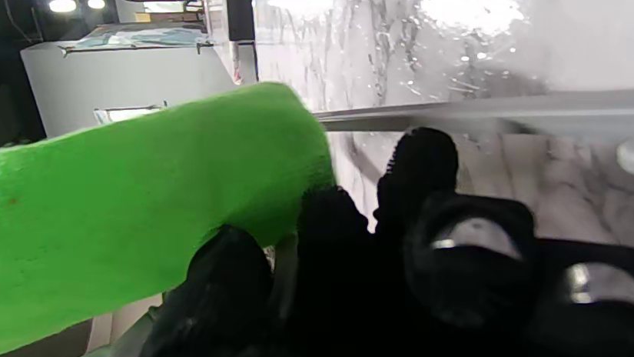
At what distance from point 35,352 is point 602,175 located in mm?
763

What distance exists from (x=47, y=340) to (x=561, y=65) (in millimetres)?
773

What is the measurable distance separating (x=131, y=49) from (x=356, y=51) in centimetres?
409.1

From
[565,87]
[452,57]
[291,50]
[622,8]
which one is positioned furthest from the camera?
[291,50]

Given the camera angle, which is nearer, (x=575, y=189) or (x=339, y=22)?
(x=575, y=189)

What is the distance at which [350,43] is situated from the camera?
0.320 meters

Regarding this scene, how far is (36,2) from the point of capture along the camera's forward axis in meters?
5.277

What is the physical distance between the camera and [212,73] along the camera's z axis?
3.887m

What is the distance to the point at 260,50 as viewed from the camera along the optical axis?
2.576 ft

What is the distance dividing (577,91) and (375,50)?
0.166 meters

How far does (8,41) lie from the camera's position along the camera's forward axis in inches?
195.41

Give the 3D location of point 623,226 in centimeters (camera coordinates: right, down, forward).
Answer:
(8.9, 1.4, 11.5)

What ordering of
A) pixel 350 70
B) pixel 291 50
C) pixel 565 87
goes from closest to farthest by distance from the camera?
pixel 565 87 < pixel 350 70 < pixel 291 50

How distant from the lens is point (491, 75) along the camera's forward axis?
0.535 ft

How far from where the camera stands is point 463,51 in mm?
180

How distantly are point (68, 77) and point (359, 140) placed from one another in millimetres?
4634

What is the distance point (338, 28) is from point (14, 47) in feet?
19.216

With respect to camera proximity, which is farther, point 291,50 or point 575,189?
point 291,50

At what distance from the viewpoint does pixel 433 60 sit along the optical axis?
0.205 m

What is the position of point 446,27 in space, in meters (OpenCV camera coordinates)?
(0.060, -0.069, 0.190)

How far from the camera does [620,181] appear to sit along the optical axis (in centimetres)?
11.4

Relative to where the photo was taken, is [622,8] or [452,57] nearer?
[622,8]

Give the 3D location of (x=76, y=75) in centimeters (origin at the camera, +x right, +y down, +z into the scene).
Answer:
(-226.7, -97.8, 414.5)
